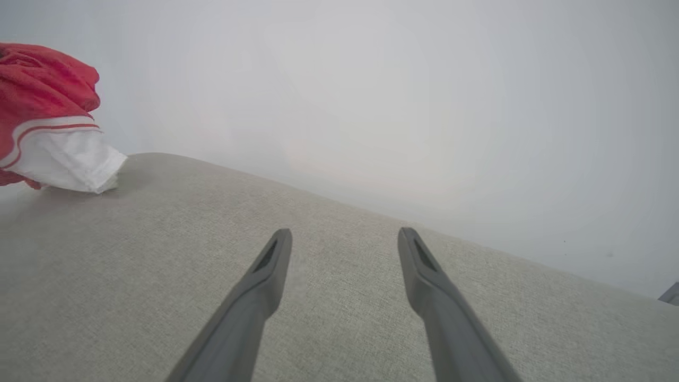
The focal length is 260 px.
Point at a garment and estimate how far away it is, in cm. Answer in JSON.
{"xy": [48, 132], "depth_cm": 31.2}
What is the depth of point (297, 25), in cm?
43.6
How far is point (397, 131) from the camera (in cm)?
44.1
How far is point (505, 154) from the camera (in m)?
0.38
